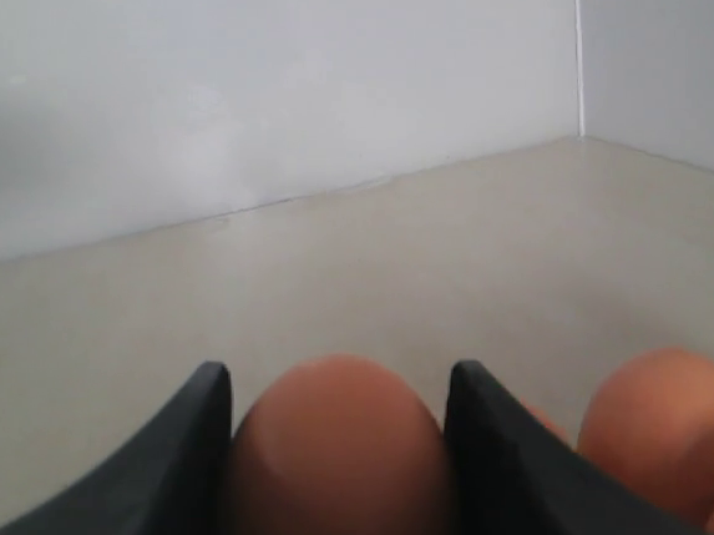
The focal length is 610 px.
Seen from the camera, the spot at pixel (105,166) lies at a depth of 592 millimeters.
Relative to the camera, the spot at pixel (389,334) sits at a depth of 350 millimeters.
Ranking the spot at pixel (180,329) and the spot at pixel (532,109) by depth, the farther comes out as the spot at pixel (532,109).
The spot at pixel (203,481) has a depth from the camera of 99 millimeters.
The direct distance between the spot at pixel (105,166) and the spot at pixel (219,89) works out to 135 millimeters.
